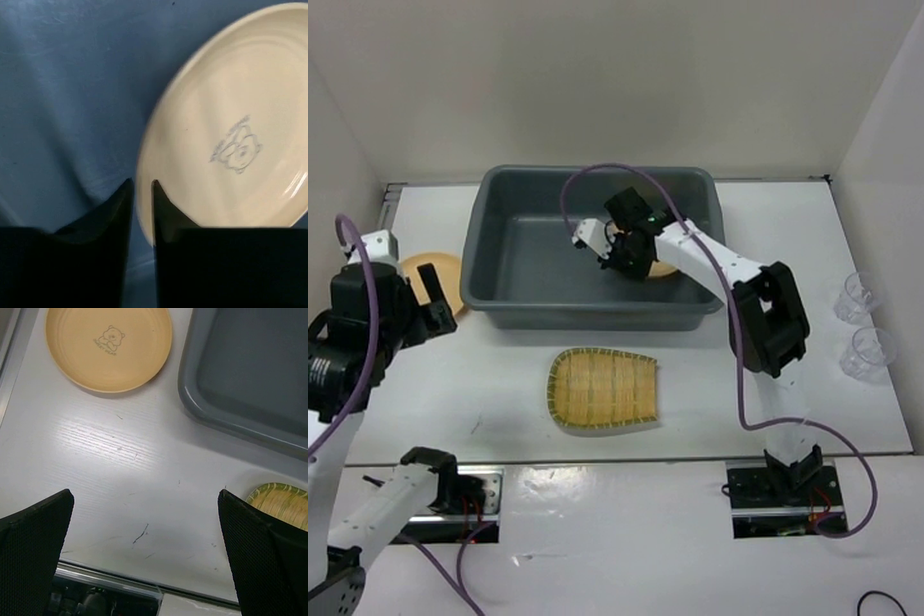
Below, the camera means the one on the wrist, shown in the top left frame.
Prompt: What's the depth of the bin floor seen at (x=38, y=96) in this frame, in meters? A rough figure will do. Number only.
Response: 0.16

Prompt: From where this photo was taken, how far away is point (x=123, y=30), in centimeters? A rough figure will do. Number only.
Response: 16

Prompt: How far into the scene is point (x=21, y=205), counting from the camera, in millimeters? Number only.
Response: 197

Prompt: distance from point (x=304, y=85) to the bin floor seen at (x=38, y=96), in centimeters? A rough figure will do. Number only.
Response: 20

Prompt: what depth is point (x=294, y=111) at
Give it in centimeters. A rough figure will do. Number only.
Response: 21

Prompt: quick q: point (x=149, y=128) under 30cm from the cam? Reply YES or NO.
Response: YES

